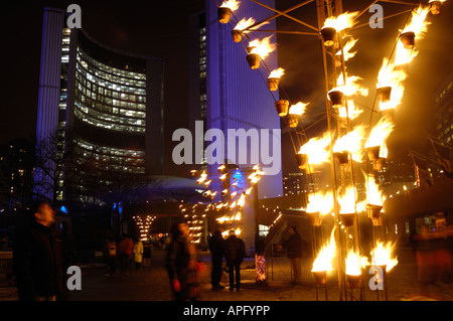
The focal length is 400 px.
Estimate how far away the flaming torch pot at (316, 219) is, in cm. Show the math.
Edges: (307, 216), (324, 216)
Real size ~ 24.3 cm
Size in the image = 324 - 307 = 17 px
Distance = focal length * real size / size in the image = 400 * 24.3 / 17 = 571.8 cm
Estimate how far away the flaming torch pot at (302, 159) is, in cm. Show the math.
Edges: (301, 153), (301, 169)
Real size ~ 23.1 cm
Size in the image = 169 - 153 = 16 px
Distance = focal length * real size / size in the image = 400 * 23.1 / 16 = 577.5 cm
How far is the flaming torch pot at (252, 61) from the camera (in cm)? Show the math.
Edges: (253, 53), (253, 69)
Real size ~ 25.6 cm
Size in the image = 69 - 53 = 16 px
Distance = focal length * real size / size in the image = 400 * 25.6 / 16 = 640.0 cm
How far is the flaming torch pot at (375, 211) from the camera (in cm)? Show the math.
Edges: (367, 207), (382, 207)
Real size ~ 20.6 cm
Size in the image = 382 - 367 = 15 px
Distance = focal length * real size / size in the image = 400 * 20.6 / 15 = 549.3 cm
